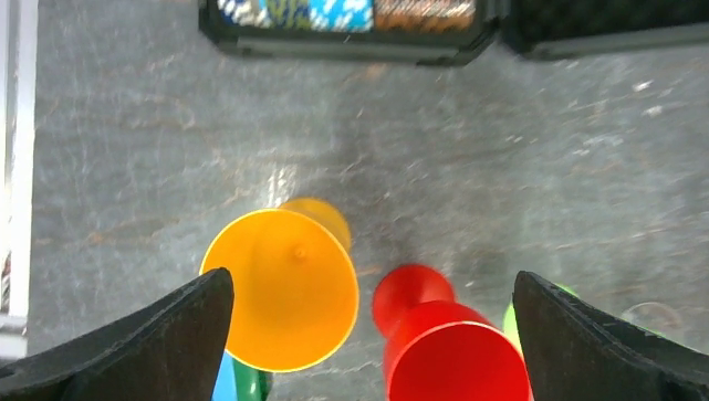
Seen from the camera, the yellow goblet located at (279, 304) lies at a depth of 26 centimeters.
Measured from the camera, pixel (225, 43) is 35 centimeters away.
Pixel (697, 228) sits 41 centimeters from the camera.
The Euclidean distance from pixel (447, 262) to pixel (325, 96) measures 17 centimeters.
From where the picture was taken, pixel (153, 211) is about 40 centimeters away.
